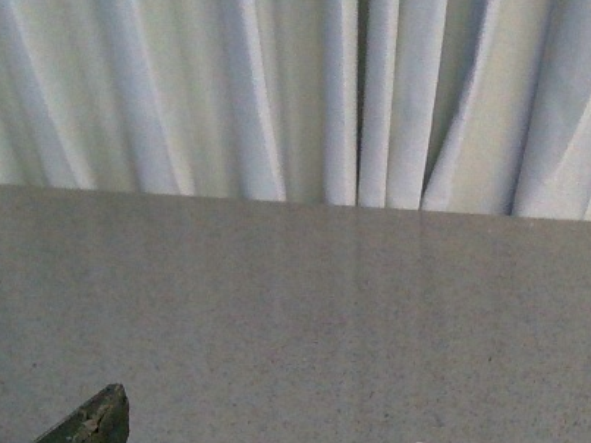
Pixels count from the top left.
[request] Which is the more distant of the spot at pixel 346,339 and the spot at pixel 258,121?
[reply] The spot at pixel 258,121.
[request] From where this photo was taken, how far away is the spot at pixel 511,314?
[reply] 48.3 centimeters.
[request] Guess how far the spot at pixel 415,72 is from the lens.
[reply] 57.6 centimeters.
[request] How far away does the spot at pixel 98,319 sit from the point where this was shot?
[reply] 51.4 centimeters.
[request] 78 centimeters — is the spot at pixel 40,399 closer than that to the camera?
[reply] Yes.
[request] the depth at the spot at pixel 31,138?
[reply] 77.5 centimeters.
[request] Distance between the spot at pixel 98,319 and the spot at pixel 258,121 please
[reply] 27.9 centimeters.
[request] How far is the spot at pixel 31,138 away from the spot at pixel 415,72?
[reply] 49.9 centimeters.
